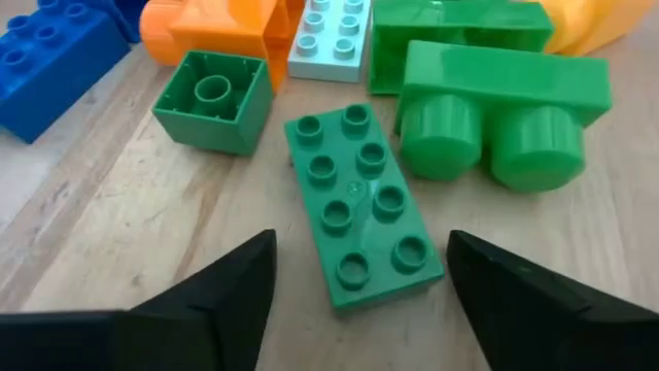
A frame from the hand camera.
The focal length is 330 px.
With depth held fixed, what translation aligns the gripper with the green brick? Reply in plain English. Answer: 0.1 cm to the left and 1.5 cm up, then it's aligned.
